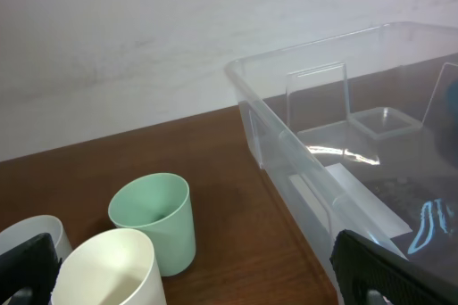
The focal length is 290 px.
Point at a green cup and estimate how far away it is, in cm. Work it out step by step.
Position in the image: (150, 203)
Endpoints: (131, 182), (195, 252)
Size in the image = √((195 - 131)² + (252 - 182)²) = 95 px
Real size ≈ 9.9 cm
Depth = focal length × real size / size in the image = 290 × 9.9 / 95 = 30.2 cm
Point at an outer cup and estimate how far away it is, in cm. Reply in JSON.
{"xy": [109, 275], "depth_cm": 25.5}
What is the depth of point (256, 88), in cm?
45.4
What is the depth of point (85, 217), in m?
0.409
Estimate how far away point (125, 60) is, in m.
0.568
